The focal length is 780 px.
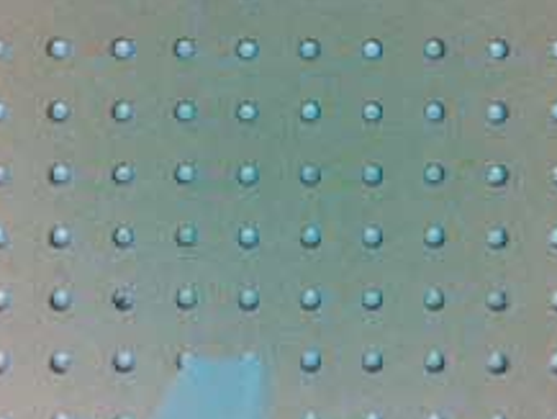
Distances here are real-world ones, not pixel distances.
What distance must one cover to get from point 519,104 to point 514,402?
0.394 ft

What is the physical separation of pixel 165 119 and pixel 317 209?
0.233 feet

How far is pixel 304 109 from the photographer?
31.7 cm

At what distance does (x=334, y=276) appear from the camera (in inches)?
12.55

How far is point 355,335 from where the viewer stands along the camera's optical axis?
320 mm

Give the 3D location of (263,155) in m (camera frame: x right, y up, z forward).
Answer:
(-0.006, 0.022, 0.316)

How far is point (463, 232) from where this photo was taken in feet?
1.04

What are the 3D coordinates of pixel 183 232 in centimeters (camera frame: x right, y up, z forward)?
(-3.9, -0.9, 32.1)

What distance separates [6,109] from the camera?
0.32m

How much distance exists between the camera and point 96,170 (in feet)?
1.05

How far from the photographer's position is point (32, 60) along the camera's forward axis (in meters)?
0.32

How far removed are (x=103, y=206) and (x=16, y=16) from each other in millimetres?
83

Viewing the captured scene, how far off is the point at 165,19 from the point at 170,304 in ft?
0.38

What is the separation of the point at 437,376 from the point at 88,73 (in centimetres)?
18.6

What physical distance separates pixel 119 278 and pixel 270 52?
0.359 feet

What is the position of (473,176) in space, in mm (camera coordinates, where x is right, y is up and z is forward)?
(78, 13, 314)

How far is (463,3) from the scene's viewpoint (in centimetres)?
31.0

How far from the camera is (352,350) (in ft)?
1.05
